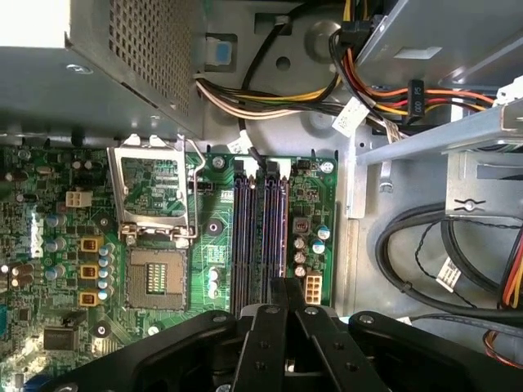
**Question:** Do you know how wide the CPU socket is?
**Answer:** 4.0 cm.

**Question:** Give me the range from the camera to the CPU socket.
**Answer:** 21.9 cm.

